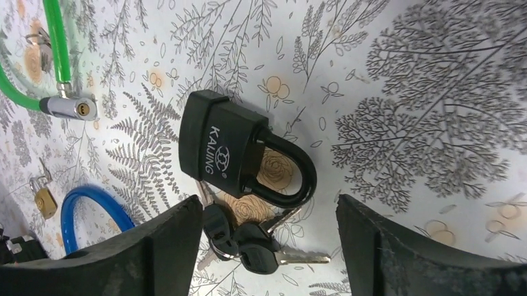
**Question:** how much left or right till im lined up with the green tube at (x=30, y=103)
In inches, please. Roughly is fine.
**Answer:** 10 inches to the left

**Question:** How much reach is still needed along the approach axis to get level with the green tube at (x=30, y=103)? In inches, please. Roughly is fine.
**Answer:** 6 inches

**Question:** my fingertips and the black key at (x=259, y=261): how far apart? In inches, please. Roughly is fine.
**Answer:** 3 inches

